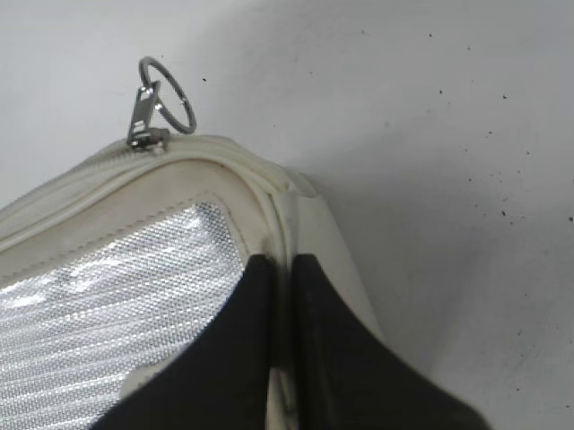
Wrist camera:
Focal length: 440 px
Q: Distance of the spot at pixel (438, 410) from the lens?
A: 2.2 in
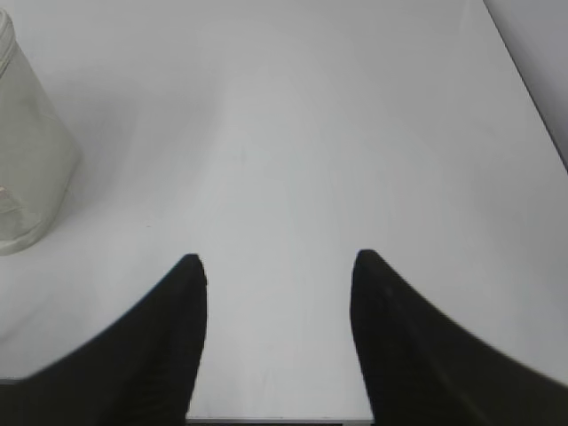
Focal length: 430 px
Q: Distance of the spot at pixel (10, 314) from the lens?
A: 13.3 in
